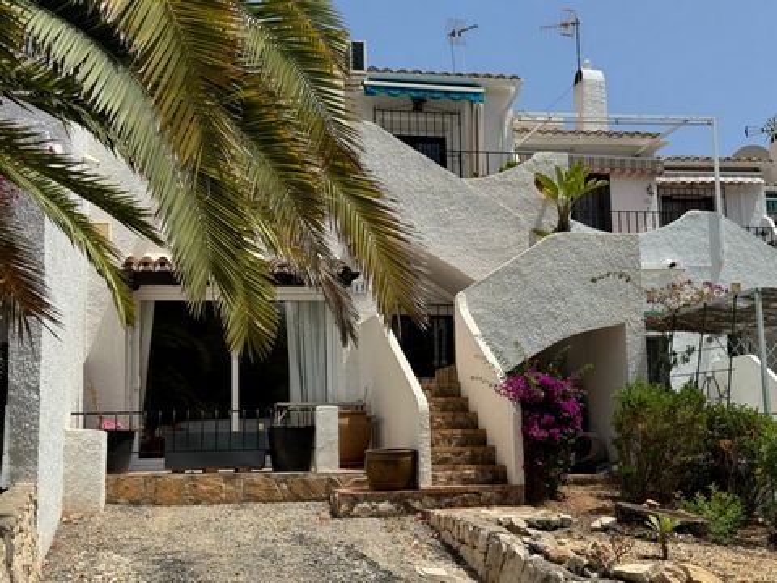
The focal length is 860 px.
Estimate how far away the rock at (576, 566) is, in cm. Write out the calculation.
Opposite edges: (566, 561), (587, 567)
Real size ≈ 22.1 cm
Size in the image = √((587 - 566)² + (567 - 561)²) = 22 px
Distance = focal length × real size / size in the image = 860 × 22.1 / 22 = 863.9 cm
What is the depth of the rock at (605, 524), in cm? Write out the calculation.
Opposite edges: (590, 524), (617, 523)
Real size ≈ 36.1 cm
Size in the image = √((617 - 590)² + (524 - 523)²) = 27 px
Distance = focal length × real size / size in the image = 860 × 36.1 / 27 = 1149.9 cm
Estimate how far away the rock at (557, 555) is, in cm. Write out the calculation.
Opposite edges: (544, 548), (573, 556)
Real size ≈ 32.5 cm
Size in the image = √((573 - 544)² + (556 - 548)²) = 30 px
Distance = focal length × real size / size in the image = 860 × 32.5 / 30 = 931.7 cm
